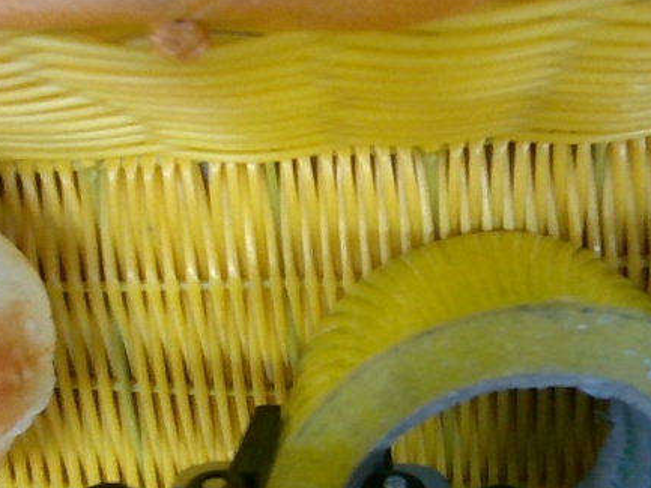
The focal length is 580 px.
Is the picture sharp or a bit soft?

A bit soft and grainy

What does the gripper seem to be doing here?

Reaching for a yellow ring-shaped roll

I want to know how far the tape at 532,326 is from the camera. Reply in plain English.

It's roughly 10.5 cm from the lens.

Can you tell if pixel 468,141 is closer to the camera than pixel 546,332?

No.

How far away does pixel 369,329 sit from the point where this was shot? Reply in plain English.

Around 12.2 cm.

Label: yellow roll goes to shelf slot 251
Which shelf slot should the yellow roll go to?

The yellow roll should go to shelf slot 251.

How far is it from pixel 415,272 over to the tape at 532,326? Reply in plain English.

roughly 3.7 cm

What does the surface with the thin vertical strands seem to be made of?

Woven wicker or plastic strands

